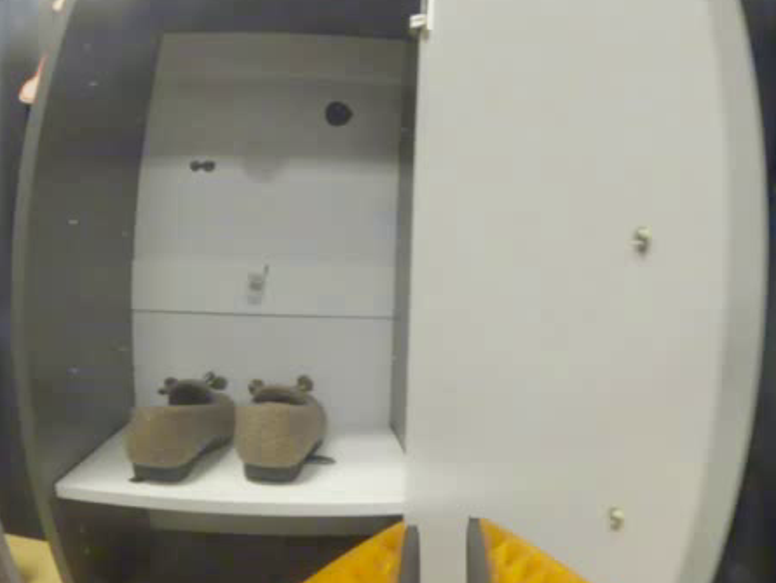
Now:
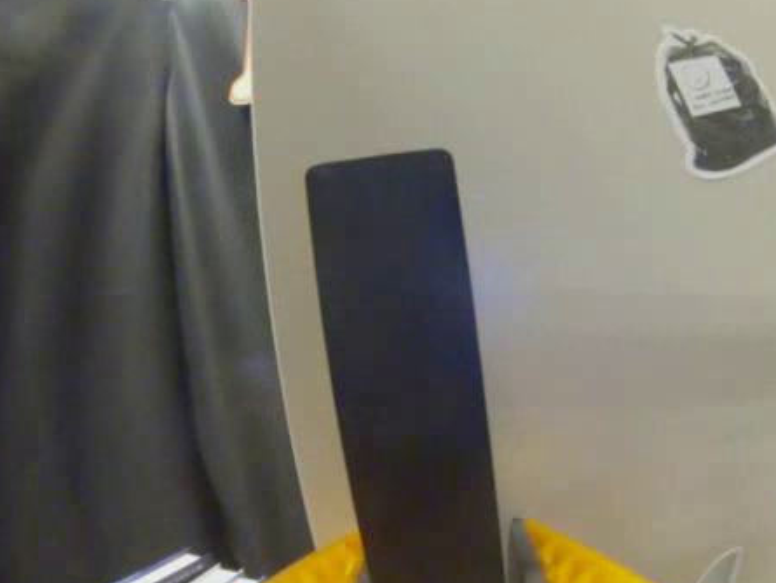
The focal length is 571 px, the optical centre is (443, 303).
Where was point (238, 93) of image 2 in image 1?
[21, 88]
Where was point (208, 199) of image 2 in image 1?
out of view
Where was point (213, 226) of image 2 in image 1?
out of view
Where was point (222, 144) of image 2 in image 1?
[5, 128]
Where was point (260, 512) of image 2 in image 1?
out of view
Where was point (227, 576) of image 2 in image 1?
out of view
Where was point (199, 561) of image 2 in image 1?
out of view
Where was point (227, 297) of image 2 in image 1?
out of view
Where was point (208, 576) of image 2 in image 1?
out of view
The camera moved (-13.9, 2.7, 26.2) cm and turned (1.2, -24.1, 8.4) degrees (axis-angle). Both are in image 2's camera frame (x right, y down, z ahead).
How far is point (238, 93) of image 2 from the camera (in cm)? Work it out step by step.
Match in image 1: (21, 88)
Lens distortion: too large to triangulate
Depth ~ 80.5 cm
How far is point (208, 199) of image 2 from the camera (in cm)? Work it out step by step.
Match in image 1: out of view, so can't triangulate
Depth ~ 80.7 cm
